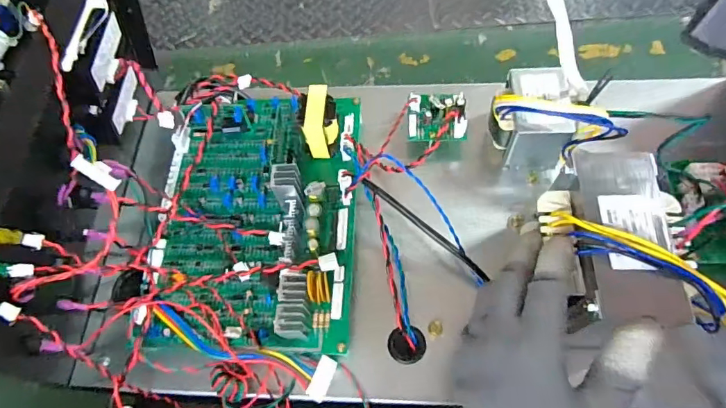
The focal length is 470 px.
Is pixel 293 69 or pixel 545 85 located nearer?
pixel 545 85

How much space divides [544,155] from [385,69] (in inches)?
25.30

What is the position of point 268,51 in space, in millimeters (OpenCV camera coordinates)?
(-218, -351, 1069)

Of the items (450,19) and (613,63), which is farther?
(450,19)

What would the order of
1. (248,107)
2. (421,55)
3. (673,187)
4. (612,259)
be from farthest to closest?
(421,55) → (248,107) → (673,187) → (612,259)

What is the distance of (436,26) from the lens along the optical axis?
1050mm

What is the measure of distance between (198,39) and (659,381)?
1.103 meters

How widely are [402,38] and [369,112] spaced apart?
0.609m

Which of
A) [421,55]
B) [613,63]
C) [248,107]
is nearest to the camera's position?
[248,107]

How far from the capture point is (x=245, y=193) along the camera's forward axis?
42.0 cm

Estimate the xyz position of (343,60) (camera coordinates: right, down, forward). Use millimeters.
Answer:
(-43, -321, 1039)

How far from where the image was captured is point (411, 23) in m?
1.054

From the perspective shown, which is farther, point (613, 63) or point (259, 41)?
point (259, 41)

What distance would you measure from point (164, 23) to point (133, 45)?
2.670 ft

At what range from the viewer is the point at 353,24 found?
1.080 metres

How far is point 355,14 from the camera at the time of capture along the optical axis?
1.094 meters

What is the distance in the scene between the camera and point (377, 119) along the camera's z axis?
1.626ft

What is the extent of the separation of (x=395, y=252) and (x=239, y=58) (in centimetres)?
84.0

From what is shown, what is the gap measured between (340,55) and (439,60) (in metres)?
0.219

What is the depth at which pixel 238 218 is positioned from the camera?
409 mm

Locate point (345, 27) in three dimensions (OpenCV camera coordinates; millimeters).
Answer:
(-39, -410, 1079)

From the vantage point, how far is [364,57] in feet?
3.386

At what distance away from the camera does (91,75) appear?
34.2 centimetres
